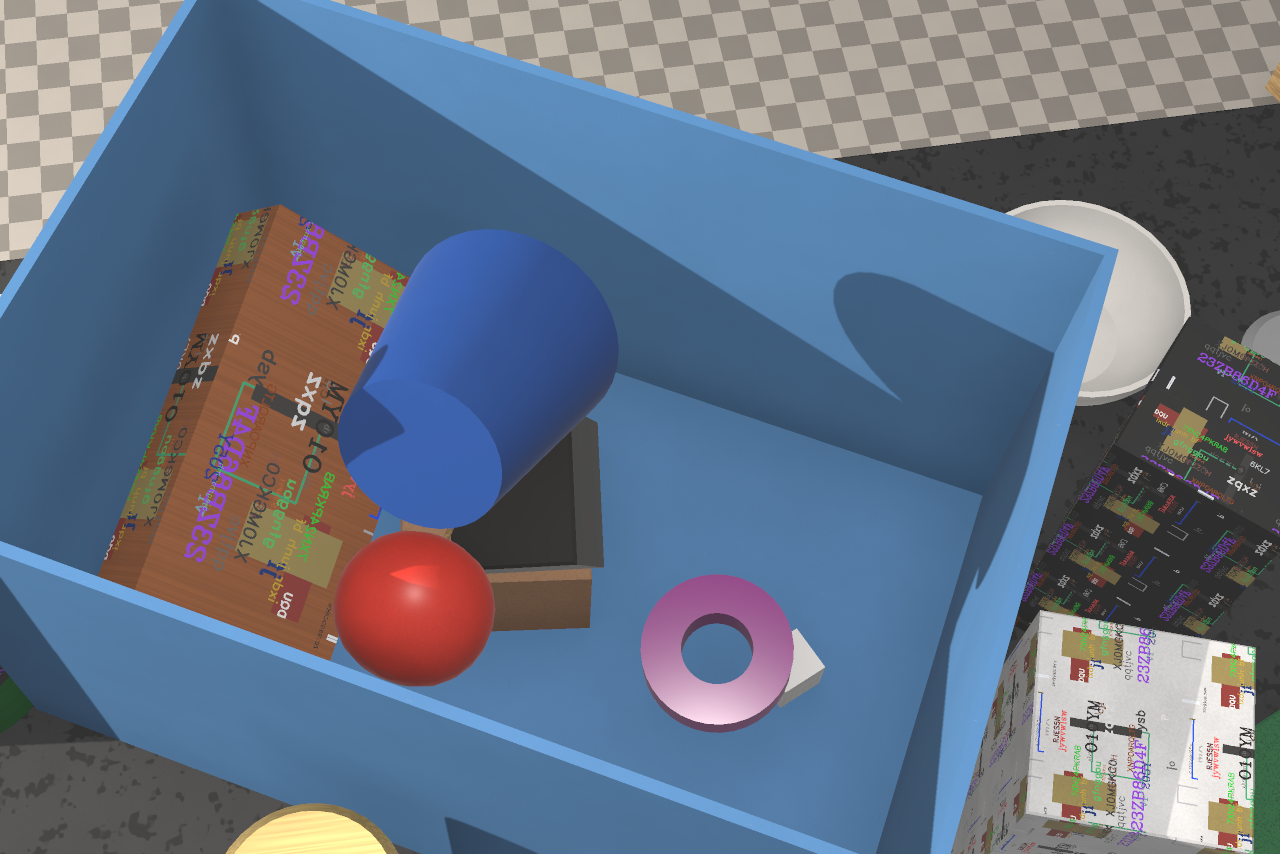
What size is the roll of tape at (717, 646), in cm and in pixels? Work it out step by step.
Real size ≈ 7.0 cm
Endpoints: (717, 575), (717, 732)
Size in pixels = 732 − 575 = 157 px
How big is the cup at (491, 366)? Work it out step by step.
Real size ≈ 11.6 cm
Endpoints: (411, 523), (552, 248)
Size in pixels = √((552 − 411)² + (523 − 248)²) = 309 px
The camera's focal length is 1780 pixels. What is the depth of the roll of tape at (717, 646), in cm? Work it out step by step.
Depth = focal length × real size / size in pixels = 1780 × 7.0 / 157 = 79.4 cm
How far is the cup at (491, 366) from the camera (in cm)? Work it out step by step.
Depth = focal length × real size / size in pixels = 1780 × 11.6 / 309 = 66.8 cm
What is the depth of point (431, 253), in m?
0.680
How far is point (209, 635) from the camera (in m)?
0.596
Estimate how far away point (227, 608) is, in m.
0.732
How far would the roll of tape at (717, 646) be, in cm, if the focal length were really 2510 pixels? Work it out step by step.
Depth = focal length × real size / size in pixels = 2510 × 7.0 / 157 = 111.9 cm
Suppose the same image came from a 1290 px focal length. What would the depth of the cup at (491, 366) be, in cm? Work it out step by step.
Depth = focal length × real size / size in pixels = 1290 × 11.6 / 309 = 48.4 cm
